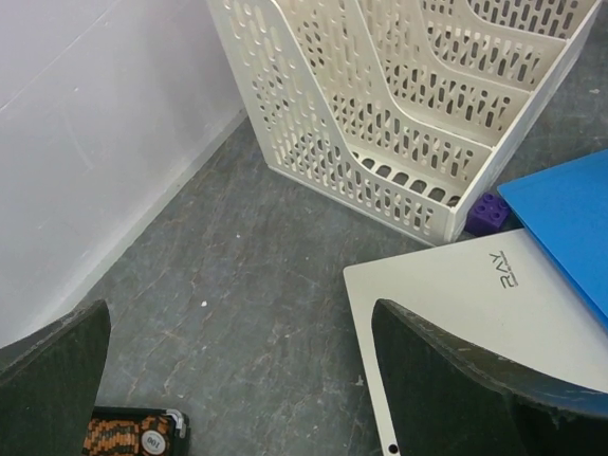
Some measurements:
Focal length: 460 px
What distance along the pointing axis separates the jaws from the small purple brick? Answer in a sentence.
The approach-axis offset between the TCP and the small purple brick is 25.2 centimeters.
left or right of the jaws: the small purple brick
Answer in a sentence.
Horizontally, the small purple brick is offset from the gripper to the right.
